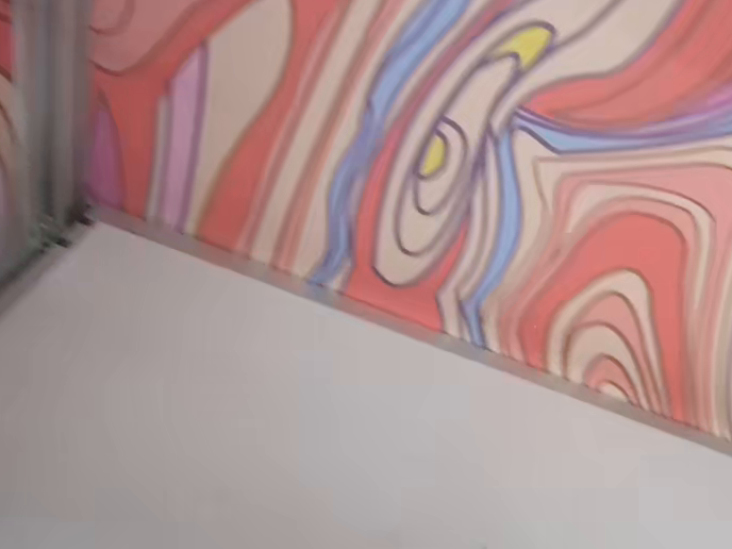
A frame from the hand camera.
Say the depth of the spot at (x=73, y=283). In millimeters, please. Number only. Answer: 544
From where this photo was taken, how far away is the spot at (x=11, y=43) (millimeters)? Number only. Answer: 543
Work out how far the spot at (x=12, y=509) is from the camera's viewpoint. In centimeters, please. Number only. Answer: 41.6
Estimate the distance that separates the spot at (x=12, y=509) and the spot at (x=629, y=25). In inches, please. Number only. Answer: 18.0
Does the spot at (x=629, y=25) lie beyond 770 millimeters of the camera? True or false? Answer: false
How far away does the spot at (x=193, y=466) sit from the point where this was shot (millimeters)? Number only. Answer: 457
